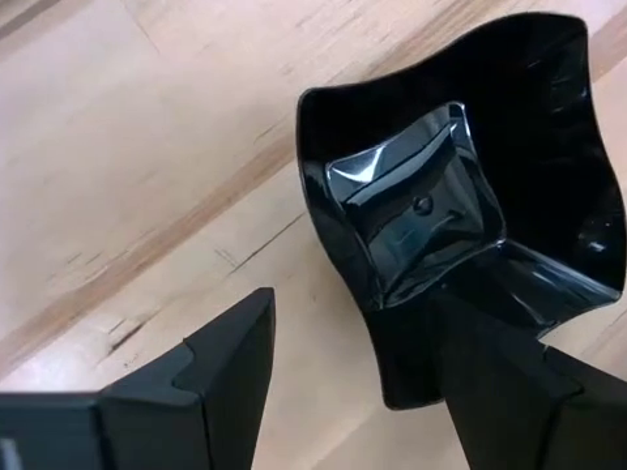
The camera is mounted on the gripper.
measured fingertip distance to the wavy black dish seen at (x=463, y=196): 2.1 inches
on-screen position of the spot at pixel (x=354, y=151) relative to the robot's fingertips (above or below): above
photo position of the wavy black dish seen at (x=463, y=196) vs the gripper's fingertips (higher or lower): higher
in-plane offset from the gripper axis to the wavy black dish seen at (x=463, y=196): right by 1.3 inches; up by 0.9 inches
